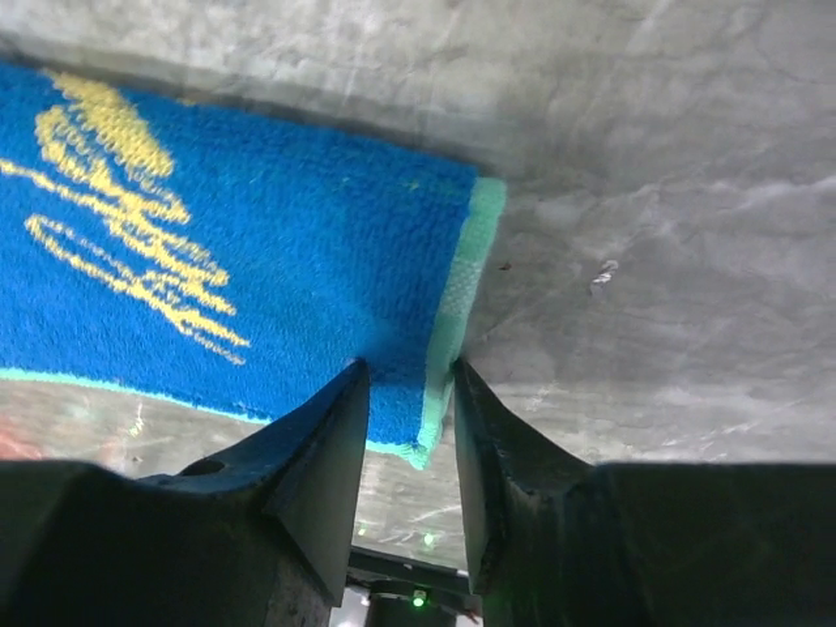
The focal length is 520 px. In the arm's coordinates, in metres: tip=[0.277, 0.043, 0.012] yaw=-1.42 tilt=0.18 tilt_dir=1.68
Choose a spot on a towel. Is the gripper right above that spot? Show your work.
Towel: at (201, 255)
Spot straight below the gripper: (410, 374)
Gap right in the image ≈ -0.047 m
Gap up in the image ≈ 0.044 m
Image right, in the arm's axes = (cos(yaw), sin(yaw)) = (cos(-1.42), sin(-1.42)) = (0.150, -0.989)
Image up, in the arm's axes = (-sin(yaw), cos(yaw)) = (0.989, 0.150)
Move = gap right * image right + gap up * image up = -0.047 * (0.150, -0.989) + 0.044 * (0.989, 0.150) = (0.036, 0.053) m
New position = tip + move = (0.277, 0.043) + (0.036, 0.053) = (0.313, 0.096) m
Length of the move = sqrt(0.036^2 + 0.053^2) = 0.064 m
Lined up (within 0.02 m)? 0.064 >= 0.02, so no
